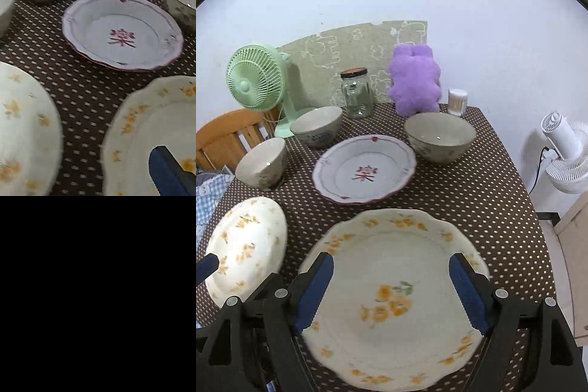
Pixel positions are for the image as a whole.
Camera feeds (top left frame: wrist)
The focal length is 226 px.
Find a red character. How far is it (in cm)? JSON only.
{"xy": [122, 33], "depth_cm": 33.6}
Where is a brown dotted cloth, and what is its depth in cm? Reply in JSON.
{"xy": [86, 84], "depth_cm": 28.2}
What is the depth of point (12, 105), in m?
0.242
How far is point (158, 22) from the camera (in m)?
0.331
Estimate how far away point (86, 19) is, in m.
0.343
